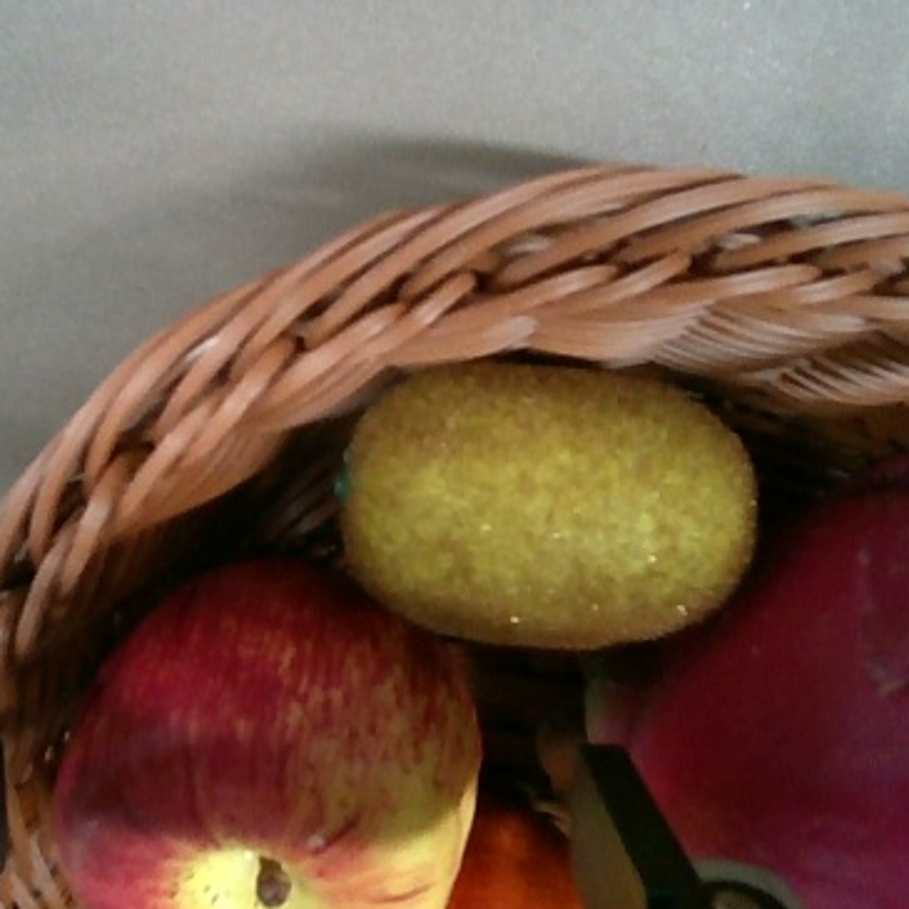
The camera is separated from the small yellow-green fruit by 0.138 m.
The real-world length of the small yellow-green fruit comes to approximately 0.063 m.
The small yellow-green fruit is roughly 0.043 m across.
